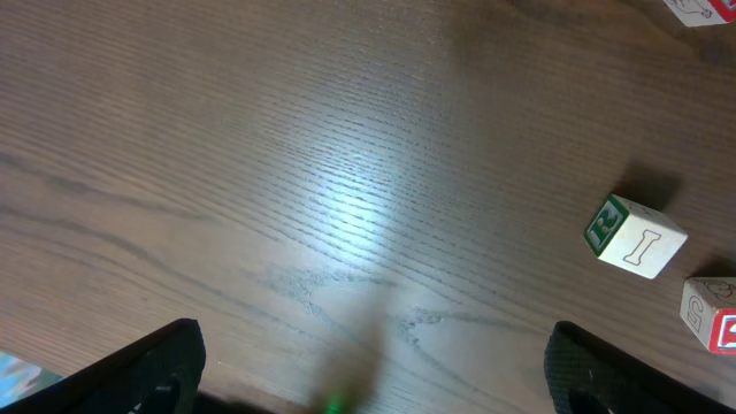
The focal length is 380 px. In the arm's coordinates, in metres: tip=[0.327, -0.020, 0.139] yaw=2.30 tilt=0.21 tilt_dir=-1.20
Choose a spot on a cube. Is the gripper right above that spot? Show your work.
Cube: at (708, 292)
Where the gripper would land: (416, 173)
Offset right in the picture: about 0.169 m
Offset up in the picture: about -0.051 m
Picture right, in the arm's axes = (cos(yaw), sin(yaw)) = (cos(2.30), sin(2.30)) = (-0.666, 0.746)
Picture up, in the arm's axes = (-sin(yaw), cos(yaw)) = (-0.746, -0.666)
Move = offset right * picture right + offset up * picture up = 0.169 * (-0.666, 0.746) + (-0.051) * (-0.746, -0.666) = (-0.075, 0.160) m
Target = tip + move = (0.327, -0.020) + (-0.075, 0.160) = (0.252, 0.140) m
Length of the move = sqrt((-0.075)^2 + 0.160^2) = 0.177 m
Lined up (within 0.02 m)? 0.177 >= 0.02, so no
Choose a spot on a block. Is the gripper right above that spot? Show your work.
Block: at (635, 239)
Where the gripper would land: (416, 173)
Offset right in the picture: about 0.116 m
Offset up in the picture: about -0.017 m
Picture right, in the arm's axes = (cos(yaw), sin(yaw)) = (cos(2.30), sin(2.30)) = (-0.666, 0.746)
Picture up, in the arm's axes = (-sin(yaw), cos(yaw)) = (-0.746, -0.666)
Move = offset right * picture right + offset up * picture up = 0.116 * (-0.666, 0.746) + (-0.017) * (-0.746, -0.666) = (-0.065, 0.098) m
Target = tip + move = (0.327, -0.020) + (-0.065, 0.098) = (0.262, 0.078) m
Length of the move = sqrt((-0.065)^2 + 0.098^2) = 0.118 m
Lined up (within 0.02 m)? 0.118 >= 0.02, so no
